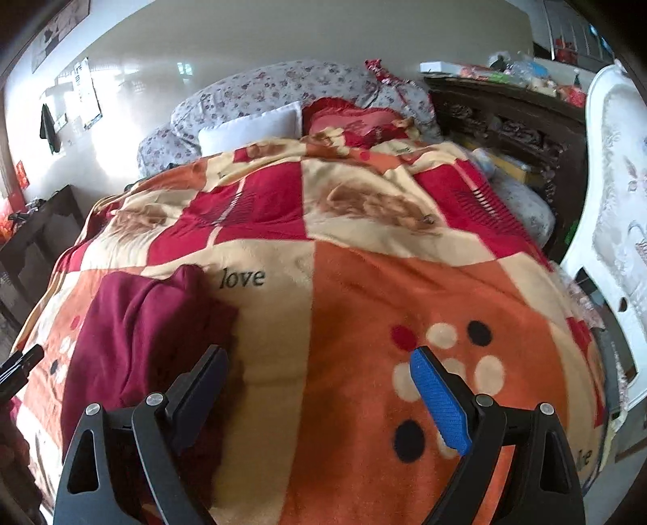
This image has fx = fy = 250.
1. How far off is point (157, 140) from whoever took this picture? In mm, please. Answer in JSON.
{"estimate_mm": 792}
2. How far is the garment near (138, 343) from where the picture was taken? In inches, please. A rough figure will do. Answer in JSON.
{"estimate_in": 7}
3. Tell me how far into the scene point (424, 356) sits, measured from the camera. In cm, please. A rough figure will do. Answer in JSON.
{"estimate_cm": 10}
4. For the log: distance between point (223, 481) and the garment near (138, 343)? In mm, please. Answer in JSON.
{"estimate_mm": 134}
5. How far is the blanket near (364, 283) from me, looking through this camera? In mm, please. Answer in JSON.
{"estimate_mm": 258}
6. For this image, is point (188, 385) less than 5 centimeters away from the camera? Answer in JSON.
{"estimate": false}
